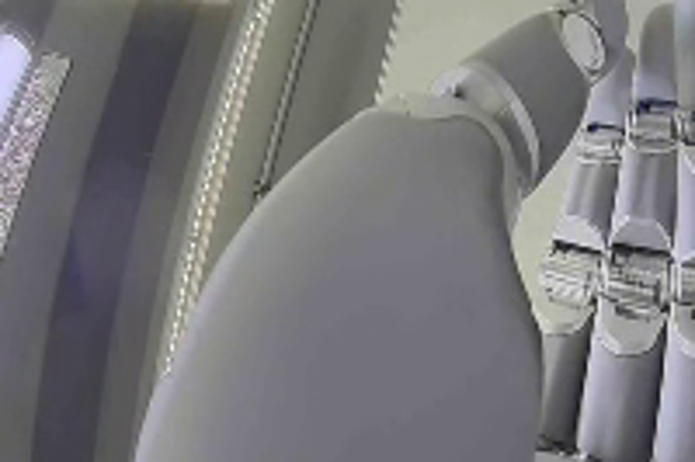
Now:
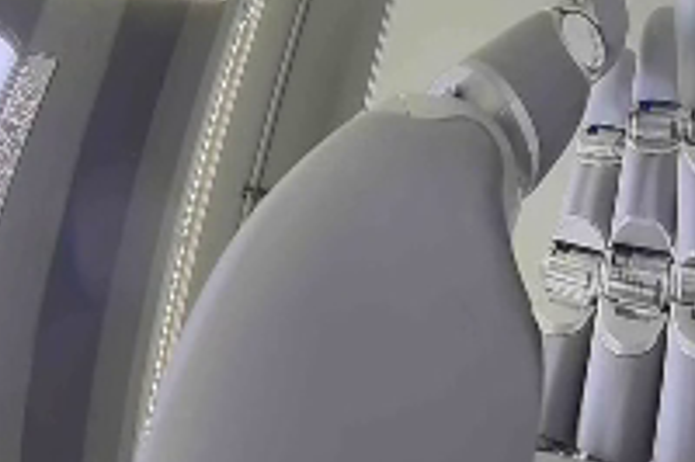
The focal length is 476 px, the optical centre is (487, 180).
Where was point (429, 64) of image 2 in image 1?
[432, 63]
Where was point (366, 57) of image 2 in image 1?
[376, 54]
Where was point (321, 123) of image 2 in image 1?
[331, 122]
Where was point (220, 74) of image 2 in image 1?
[230, 74]
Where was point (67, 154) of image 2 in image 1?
[78, 154]
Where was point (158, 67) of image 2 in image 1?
[168, 67]
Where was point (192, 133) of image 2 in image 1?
[203, 133]
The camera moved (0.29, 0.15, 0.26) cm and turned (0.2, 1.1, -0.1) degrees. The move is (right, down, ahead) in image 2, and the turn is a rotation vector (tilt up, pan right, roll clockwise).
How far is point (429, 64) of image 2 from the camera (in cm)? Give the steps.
Match in image 1: (432, 63)
Lens distortion: too large to triangulate
Estimated depth ≈ 129.6 cm
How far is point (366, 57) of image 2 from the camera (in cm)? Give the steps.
Match in image 1: (376, 54)
Lens distortion: too large to triangulate
Estimated depth ≈ 154.4 cm
